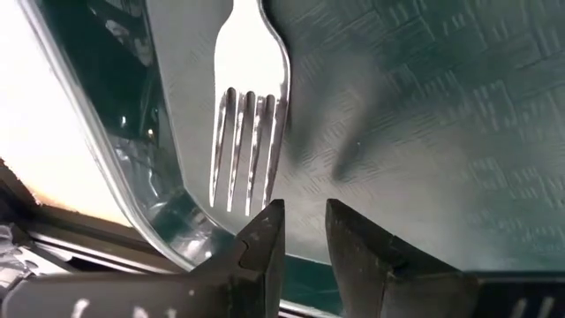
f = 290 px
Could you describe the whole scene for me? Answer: A shiny fork with four tines lies in a dark green tray or bin with a textured bottom and a raised, glossy rim. Two dark gripper fingers reach in from the bottom of the view. Bright light comes in at the left, beyond the rim.
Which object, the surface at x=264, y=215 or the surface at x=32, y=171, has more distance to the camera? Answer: surface at x=32, y=171
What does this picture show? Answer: It shows a robot gripper's dark fingers near a fork lying in a dark green, tray-like container.
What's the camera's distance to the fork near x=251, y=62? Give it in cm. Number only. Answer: 9.3
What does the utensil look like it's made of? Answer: Shiny metal
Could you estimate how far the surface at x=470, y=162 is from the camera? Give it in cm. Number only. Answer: 9.9
